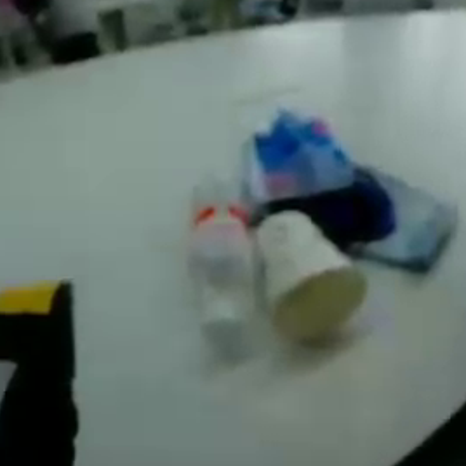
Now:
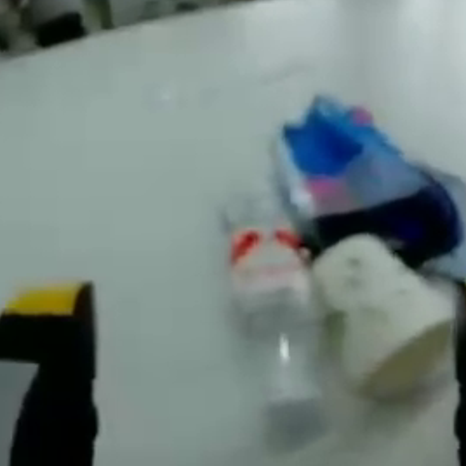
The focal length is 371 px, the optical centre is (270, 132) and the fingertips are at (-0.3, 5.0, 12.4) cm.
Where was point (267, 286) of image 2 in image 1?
[216, 242]
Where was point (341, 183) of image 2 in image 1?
[290, 177]
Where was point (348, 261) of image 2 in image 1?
[277, 227]
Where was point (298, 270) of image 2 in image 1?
[243, 236]
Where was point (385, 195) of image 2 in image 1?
[323, 186]
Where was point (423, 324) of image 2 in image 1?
[323, 267]
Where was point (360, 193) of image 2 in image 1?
[303, 184]
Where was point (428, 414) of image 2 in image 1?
[342, 357]
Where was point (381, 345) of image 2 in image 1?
[287, 282]
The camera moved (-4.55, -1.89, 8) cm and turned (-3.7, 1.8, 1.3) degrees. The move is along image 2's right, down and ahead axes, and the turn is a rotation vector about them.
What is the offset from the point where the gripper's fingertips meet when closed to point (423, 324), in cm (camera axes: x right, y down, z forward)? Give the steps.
Match in image 1: (323, 267)
Lens distortion: too large to triangulate
Estimated depth ≈ 14.5 cm
Right of the camera ≈ 7.1 cm
Down from the camera ≈ 8.9 cm
From the fingertips = (right, down, depth) - fingertips = (7.1, 8.9, 14.5) - (-0.3, 5.0, 12.4) = (7.4, 3.9, 2.1) cm
Between the fingers? no
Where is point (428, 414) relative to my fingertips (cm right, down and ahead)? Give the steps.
Match in image 1: (342, 357)
Lens distortion: too large to triangulate
Estimated depth ≈ 15.5 cm
Right of the camera ≈ 9.2 cm
Down from the camera ≈ 16.5 cm
From the fingertips = (right, down, depth) - fingertips = (9.2, 16.5, 15.5) - (-0.3, 5.0, 12.4) = (9.5, 11.5, 3.1) cm
Between the fingers? no
